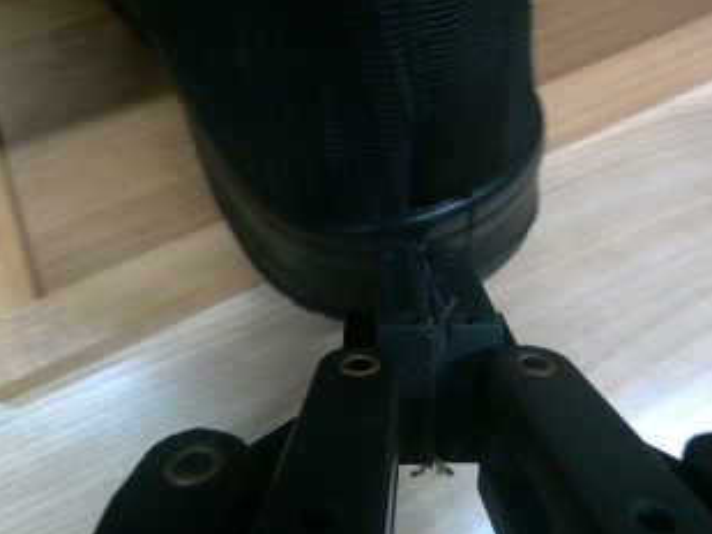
(1) Looking at this photo, is the point at (x=240, y=49) farther from the camera than the point at (x=508, y=300)?
1: Yes
2: No
Solution: 2
(2) The point at (x=12, y=417) is how far from the camera?
1: 9.1 centimetres
2: 14.0 centimetres
Solution: 2
(3) Would the point at (x=379, y=185) be farther from the viewpoint than the point at (x=706, y=399)?
1: No
2: Yes
Solution: 1
(4) Check: the point at (x=58, y=288) nearer than 8 centimetres to camera?
1: Yes
2: No
Solution: 2
(5) At what distance from the camera does the point at (x=487, y=63) appear?
1: 5.2 centimetres
2: 9.5 centimetres
Solution: 2
(6) If I drew a straight line from the point at (x=379, y=185) to the point at (x=706, y=399), how long would it be?
1: 11.5 centimetres
2: 5.3 centimetres
Solution: 1
